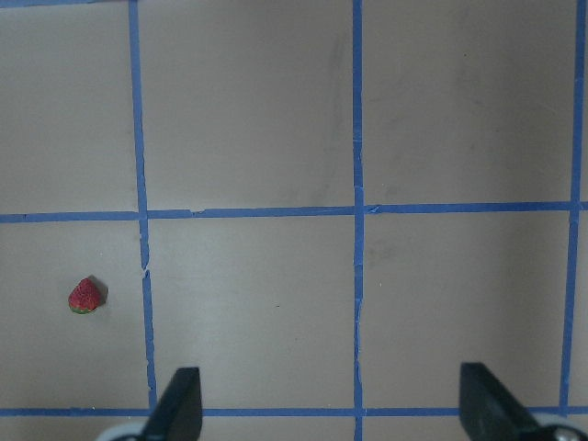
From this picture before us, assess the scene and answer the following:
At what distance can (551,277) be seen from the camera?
0.475 meters

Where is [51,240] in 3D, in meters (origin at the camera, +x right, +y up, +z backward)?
(-0.279, -0.021, -0.488)

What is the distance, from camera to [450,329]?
48.4 centimetres

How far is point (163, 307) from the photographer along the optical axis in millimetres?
492

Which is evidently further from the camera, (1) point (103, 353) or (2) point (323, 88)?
(1) point (103, 353)

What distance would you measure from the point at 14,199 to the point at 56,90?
0.134 meters

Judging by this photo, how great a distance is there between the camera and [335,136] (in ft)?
1.534

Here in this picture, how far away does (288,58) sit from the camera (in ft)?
1.512

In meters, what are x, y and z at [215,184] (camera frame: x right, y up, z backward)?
(-0.089, 0.042, -0.477)

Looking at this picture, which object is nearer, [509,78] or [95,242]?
[509,78]

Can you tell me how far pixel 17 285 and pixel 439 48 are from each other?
54.4cm

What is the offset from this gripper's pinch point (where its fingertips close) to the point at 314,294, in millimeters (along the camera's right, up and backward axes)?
(10, -25, -325)

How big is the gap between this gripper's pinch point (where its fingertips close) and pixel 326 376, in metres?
0.355

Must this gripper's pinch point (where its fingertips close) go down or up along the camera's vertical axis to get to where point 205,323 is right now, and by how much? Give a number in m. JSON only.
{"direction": "down", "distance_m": 0.060}

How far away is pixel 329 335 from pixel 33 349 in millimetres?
348

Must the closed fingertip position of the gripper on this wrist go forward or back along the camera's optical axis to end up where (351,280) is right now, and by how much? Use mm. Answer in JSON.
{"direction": "forward", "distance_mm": 322}

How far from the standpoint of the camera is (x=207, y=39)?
0.462 metres

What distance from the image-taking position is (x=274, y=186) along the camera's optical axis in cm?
47.5

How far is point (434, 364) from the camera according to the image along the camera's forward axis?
48.9cm

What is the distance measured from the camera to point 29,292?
495 mm

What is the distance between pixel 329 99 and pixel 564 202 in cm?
28.2

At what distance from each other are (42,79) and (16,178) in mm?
116

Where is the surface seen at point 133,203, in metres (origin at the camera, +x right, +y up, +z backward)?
(-0.182, 0.021, -0.481)

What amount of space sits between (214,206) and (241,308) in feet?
0.395
